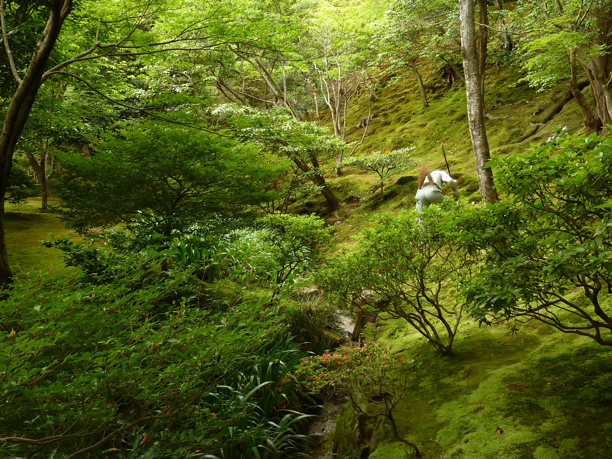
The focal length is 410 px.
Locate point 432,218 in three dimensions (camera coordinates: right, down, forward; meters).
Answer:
(1.25, -0.12, 4.10)

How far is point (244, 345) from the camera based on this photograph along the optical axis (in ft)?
10.1

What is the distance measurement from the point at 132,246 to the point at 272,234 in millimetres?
2635

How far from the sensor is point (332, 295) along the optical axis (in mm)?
4700

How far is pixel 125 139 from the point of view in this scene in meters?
7.61

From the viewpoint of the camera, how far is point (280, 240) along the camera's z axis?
20.7 ft

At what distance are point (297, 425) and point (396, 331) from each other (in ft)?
6.13

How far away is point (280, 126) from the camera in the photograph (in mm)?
10128

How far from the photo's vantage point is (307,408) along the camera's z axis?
508 cm

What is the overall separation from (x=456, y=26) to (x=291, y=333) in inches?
448

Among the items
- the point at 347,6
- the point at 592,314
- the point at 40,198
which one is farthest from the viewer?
the point at 40,198

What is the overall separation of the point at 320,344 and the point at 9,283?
3.96 metres

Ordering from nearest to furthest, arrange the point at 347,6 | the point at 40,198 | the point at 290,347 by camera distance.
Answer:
the point at 290,347, the point at 347,6, the point at 40,198

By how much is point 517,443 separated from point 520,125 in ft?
38.4

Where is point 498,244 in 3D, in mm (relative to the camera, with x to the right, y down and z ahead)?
(1283, 95, 2784)

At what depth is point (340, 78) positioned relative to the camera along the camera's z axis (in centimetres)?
1476

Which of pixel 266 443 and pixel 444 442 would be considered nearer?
pixel 444 442

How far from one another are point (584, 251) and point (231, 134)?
17.7ft

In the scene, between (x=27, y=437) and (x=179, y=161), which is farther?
(x=179, y=161)

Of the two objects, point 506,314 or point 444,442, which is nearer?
point 506,314

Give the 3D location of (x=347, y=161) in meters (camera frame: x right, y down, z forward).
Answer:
(1.28, -2.15, 12.83)

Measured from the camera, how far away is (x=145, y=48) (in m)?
5.07

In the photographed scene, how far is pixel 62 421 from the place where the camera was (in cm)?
229
